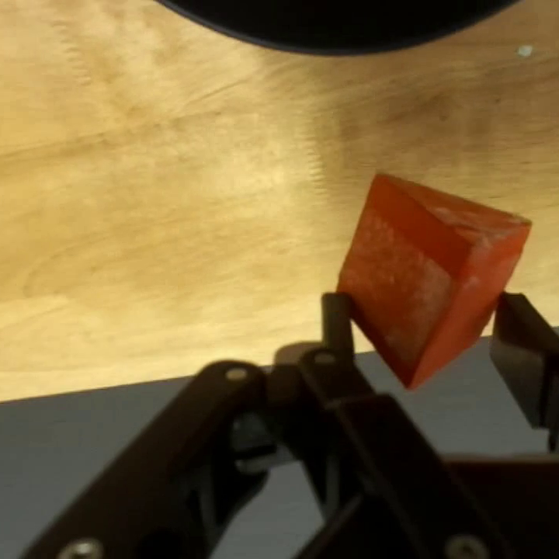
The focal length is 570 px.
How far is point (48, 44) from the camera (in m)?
0.215
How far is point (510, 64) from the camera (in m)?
0.217
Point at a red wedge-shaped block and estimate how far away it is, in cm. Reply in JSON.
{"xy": [421, 272], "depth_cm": 13.7}
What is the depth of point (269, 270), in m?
0.280
